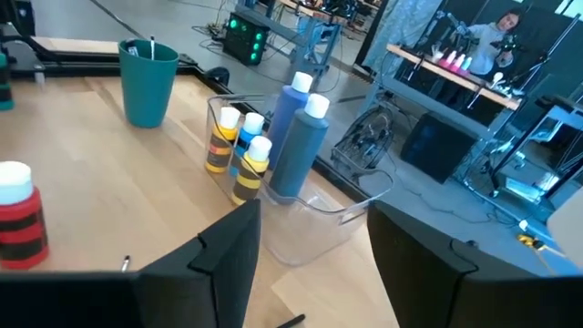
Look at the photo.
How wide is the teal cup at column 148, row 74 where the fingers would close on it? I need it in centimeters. Looks like 7.4 centimeters.
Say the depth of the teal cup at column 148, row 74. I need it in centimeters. 43.5 centimeters, roughly.
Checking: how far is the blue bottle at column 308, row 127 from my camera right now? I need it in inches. Its depth is about 14.9 inches.
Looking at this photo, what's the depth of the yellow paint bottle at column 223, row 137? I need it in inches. Approximately 15.3 inches.
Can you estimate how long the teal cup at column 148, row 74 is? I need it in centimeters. 14.1 centimeters end to end.
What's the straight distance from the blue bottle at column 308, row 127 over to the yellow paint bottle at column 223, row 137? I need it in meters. They're about 0.111 meters apart.
